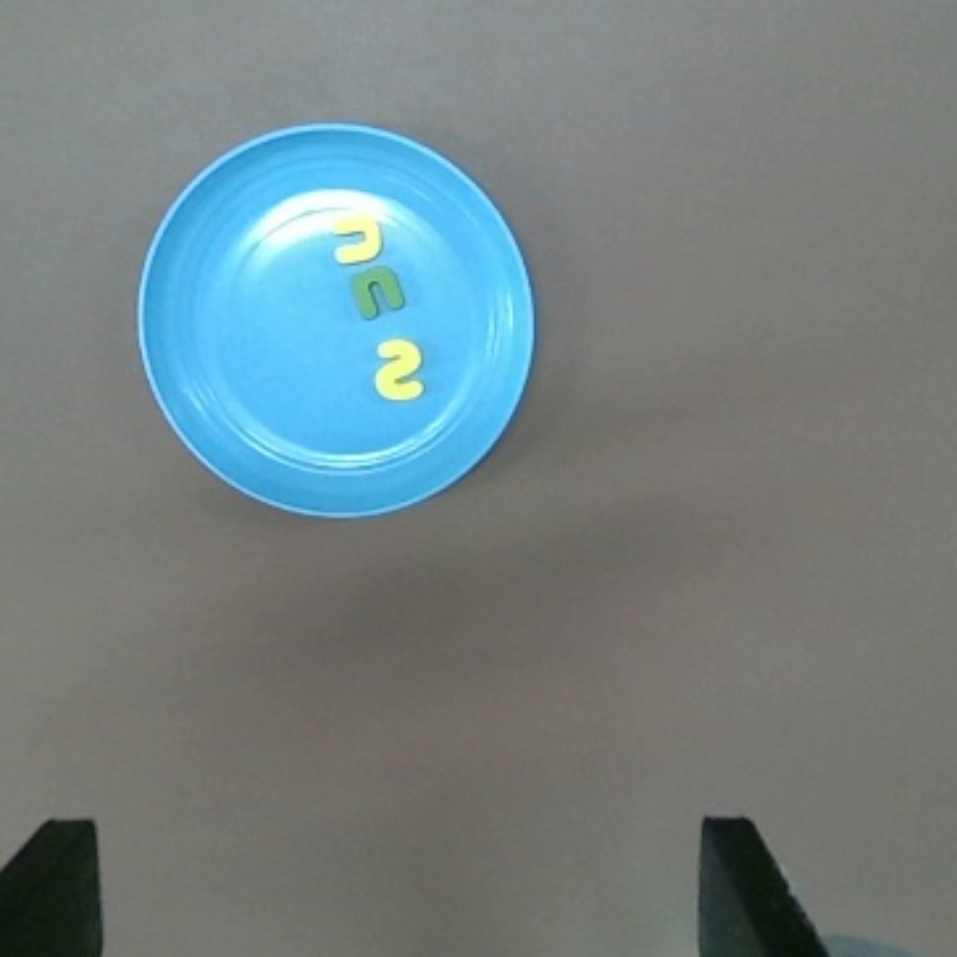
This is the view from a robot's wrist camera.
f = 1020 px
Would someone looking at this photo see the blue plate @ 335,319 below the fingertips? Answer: No.
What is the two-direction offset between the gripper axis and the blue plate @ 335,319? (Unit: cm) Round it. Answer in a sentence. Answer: The alignment correction needed for the blue plate @ 335,319 in the end effector's frame is 6 centimeters to the left and 10 centimeters up.
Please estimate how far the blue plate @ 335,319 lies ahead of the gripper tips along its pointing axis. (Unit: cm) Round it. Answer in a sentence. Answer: Ignoring sideways offset, the blue plate @ 335,319 is ahead of the fingertips along the gripper's axis by 37 centimeters.
